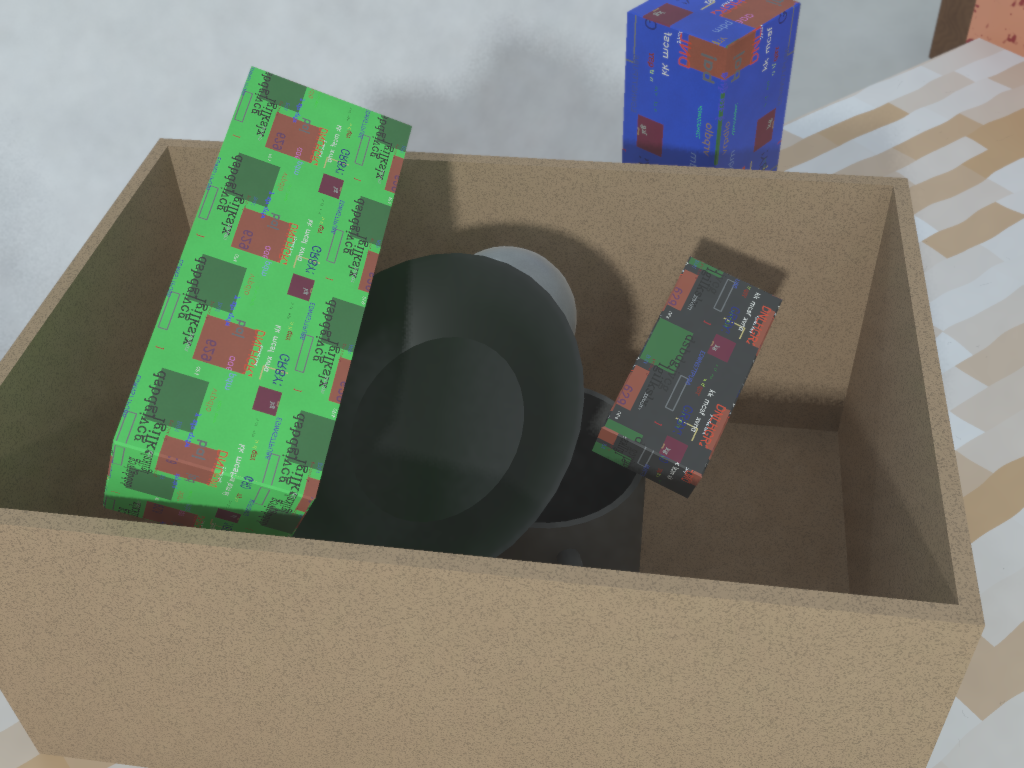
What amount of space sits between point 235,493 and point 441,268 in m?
0.148

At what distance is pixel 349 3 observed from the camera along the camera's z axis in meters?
1.020

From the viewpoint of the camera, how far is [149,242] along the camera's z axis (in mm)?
586

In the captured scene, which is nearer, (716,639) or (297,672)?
(716,639)

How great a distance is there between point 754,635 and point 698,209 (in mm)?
254

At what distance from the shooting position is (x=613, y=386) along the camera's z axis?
2.183 feet

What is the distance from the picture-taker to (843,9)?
2.937m

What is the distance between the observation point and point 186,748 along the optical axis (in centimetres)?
50.7

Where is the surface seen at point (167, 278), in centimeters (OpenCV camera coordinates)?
(-18.3, -5.6, 61.0)

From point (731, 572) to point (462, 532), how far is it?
0.185m

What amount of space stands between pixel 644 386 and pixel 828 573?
6.76 inches

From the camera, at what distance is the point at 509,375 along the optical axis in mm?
493

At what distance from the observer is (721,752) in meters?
0.441

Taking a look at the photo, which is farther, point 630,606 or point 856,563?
point 856,563

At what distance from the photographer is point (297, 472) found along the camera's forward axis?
41.1cm

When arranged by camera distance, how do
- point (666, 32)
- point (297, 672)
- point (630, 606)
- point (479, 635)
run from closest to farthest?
point (630, 606) < point (479, 635) < point (297, 672) < point (666, 32)

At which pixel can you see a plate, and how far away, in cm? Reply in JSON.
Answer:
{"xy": [451, 411], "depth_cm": 49.9}

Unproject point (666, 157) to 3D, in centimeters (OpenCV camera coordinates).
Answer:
(8.9, -13.1, 66.3)
